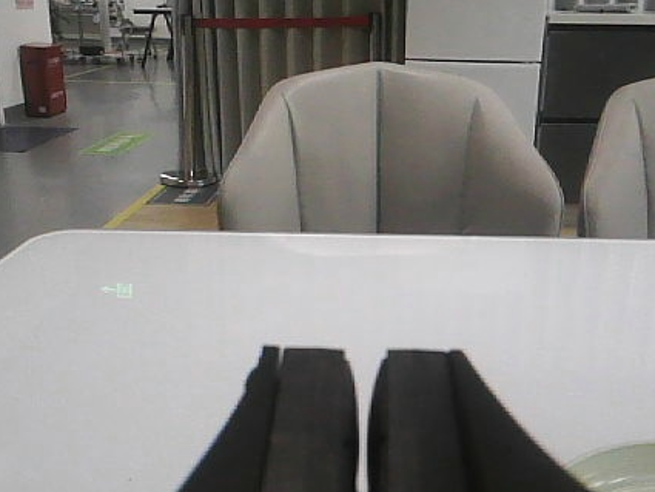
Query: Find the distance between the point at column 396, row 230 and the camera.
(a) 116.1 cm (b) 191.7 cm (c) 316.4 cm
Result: (a)
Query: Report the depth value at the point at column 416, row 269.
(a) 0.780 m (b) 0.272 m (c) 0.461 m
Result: (a)
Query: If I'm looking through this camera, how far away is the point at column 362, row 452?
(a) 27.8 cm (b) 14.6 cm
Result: (a)
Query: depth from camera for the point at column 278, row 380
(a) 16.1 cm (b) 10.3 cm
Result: (b)
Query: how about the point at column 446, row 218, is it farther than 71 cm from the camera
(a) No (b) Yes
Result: (b)
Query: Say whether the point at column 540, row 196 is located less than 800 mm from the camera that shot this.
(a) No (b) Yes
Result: (a)
